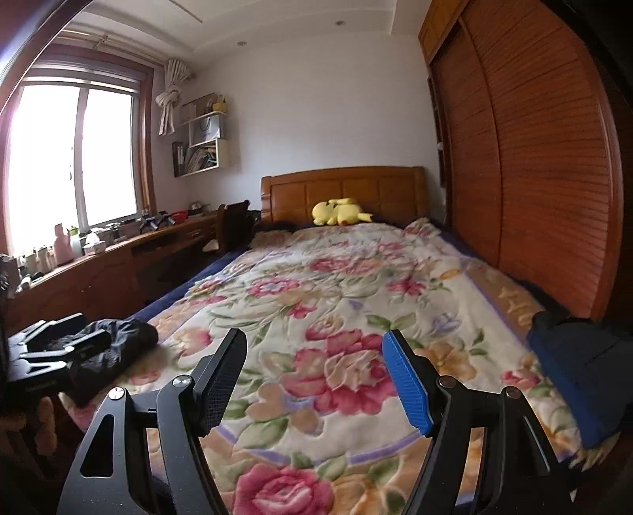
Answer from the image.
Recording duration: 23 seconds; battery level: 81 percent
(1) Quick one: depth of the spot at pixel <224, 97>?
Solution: Roughly 5.4 feet from the viewpoint.
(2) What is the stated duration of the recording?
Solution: The stated duration of the recording is 23 seconds.
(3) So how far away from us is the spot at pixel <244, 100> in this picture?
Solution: The spot at pixel <244, 100> sits about 5.7 feet away.
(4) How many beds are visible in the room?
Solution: One bed.
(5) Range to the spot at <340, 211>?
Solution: The camera is 5.6 feet from the spot at <340, 211>.
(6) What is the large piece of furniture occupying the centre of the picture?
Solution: It is a bed.
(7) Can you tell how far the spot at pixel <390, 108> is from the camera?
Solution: The spot at pixel <390, 108> sits about 5.5 feet away.
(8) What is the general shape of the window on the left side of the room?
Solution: The window is roughly rectangular.
